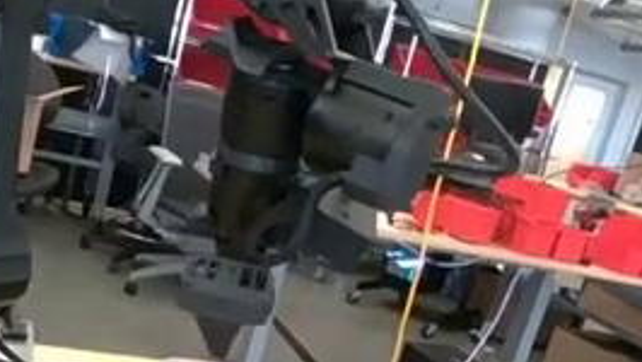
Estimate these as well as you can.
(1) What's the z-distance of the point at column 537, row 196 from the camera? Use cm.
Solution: 293 centimeters
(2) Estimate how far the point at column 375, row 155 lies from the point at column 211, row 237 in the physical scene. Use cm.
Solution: 13 centimeters
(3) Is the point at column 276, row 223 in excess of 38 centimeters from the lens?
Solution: yes
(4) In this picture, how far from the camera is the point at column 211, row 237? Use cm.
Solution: 51 centimeters
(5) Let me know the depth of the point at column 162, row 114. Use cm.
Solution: 359 centimeters
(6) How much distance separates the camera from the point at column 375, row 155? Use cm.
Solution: 45 centimeters
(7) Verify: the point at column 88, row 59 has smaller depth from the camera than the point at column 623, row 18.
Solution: yes
